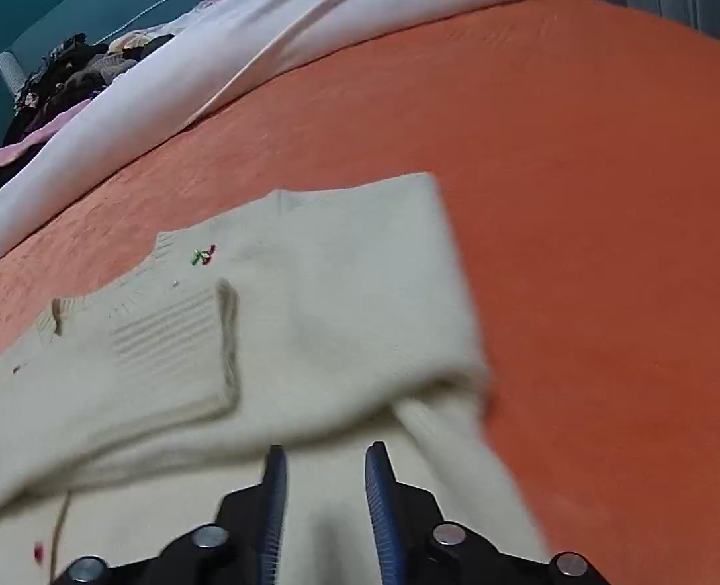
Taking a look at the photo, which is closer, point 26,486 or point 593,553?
point 593,553

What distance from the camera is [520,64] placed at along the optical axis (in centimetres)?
43.1

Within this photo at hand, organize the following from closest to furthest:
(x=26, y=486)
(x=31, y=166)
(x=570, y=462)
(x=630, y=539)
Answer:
(x=630, y=539), (x=570, y=462), (x=26, y=486), (x=31, y=166)

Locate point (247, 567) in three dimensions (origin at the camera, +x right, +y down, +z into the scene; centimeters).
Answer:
(-2.1, 5.2, 6.4)

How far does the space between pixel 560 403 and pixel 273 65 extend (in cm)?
74.3

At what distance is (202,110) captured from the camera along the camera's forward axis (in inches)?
26.08

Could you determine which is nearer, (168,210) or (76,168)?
(168,210)

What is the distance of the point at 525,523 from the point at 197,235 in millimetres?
289

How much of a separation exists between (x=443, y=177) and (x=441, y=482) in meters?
0.212

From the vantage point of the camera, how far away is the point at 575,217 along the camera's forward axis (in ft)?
0.713

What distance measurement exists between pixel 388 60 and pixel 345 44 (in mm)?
215

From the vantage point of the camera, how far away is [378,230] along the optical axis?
22.4 centimetres

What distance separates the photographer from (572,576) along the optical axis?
5.9 cm

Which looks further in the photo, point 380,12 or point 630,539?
point 380,12

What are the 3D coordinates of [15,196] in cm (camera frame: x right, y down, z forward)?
(-69.0, -23.6, 61.0)

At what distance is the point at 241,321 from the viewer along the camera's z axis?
0.694 feet

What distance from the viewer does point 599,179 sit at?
23.7 cm

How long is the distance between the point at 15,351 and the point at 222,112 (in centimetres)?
51.0

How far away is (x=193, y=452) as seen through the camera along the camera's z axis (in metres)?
0.163

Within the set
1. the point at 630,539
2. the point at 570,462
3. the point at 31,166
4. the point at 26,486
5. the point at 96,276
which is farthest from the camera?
the point at 31,166

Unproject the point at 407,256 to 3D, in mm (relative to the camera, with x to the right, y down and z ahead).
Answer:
(24, -18, 203)

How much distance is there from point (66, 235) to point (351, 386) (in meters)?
0.595

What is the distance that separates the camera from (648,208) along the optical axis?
208 mm
